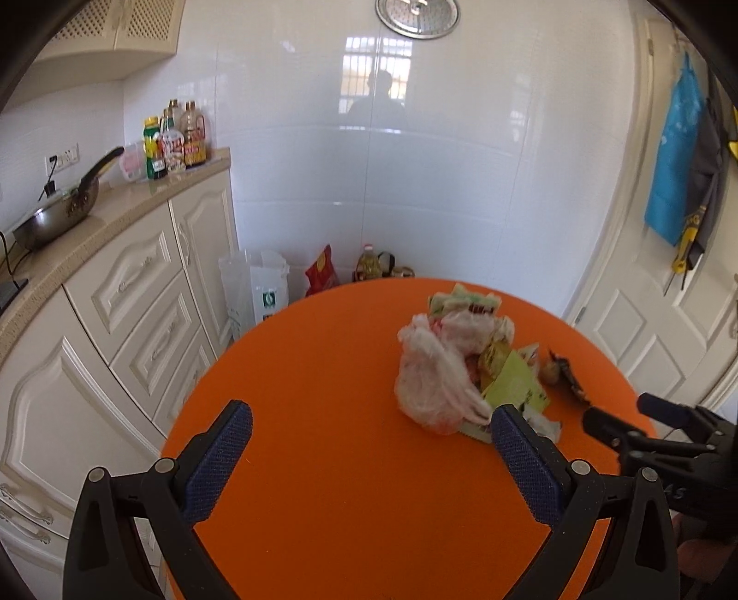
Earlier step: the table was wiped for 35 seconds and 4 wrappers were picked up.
The point at [381, 247] — depth?
~117.3 centimeters
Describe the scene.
A round orange table stands in a white-tiled kitchen, with a pile of crumpled plastic bags and wrappers on it. Cream cabinets with a pan and bottles on the counter are on the left, and a white door with things hanging on it is on the right. Black gripper jaws are visible in the foreground.
What's the depth to the cream cabinet counter located at [139, 203]?
~52.3 centimeters
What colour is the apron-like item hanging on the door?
Bright blue
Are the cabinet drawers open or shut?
Shut
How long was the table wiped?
The table was wiped for 35 seconds.
Tell me the distance between the camera and the point at [488, 171].
~95.6 centimeters
